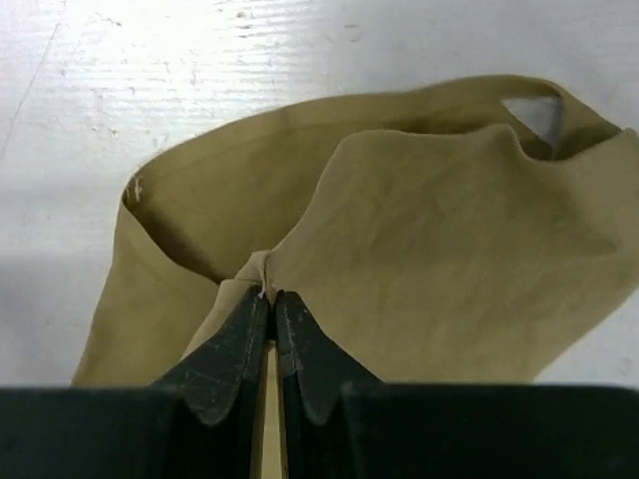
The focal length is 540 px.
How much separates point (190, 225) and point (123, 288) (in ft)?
0.13

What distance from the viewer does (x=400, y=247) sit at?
0.677ft

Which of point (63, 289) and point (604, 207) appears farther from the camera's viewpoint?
point (63, 289)

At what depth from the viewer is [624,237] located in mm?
199

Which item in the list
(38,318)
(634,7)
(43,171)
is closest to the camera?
(634,7)

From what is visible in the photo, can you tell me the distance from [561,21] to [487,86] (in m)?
0.03

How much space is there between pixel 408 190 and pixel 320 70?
5.4 centimetres

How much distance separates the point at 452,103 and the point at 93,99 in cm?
13.2

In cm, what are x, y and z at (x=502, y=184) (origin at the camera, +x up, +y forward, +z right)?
(2.0, 19.7, 6.5)

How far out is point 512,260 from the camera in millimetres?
206

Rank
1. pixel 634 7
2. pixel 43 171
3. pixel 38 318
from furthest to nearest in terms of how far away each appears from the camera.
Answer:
pixel 38 318 > pixel 43 171 > pixel 634 7

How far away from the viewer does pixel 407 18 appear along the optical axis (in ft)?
0.61

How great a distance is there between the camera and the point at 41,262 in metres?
0.22

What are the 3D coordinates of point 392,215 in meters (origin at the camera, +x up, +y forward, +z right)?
(0.009, 0.202, 0.026)

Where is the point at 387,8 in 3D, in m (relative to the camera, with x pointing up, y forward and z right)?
(0.079, 0.184, 0.023)

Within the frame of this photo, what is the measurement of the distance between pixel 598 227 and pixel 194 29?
0.523 feet

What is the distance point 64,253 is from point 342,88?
0.13 metres

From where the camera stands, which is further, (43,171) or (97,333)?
(97,333)

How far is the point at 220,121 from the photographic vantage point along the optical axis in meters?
0.20

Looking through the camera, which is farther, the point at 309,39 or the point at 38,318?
the point at 38,318

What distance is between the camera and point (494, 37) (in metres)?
0.19

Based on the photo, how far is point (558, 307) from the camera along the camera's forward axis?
21.3 centimetres

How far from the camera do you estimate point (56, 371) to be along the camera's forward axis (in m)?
0.24
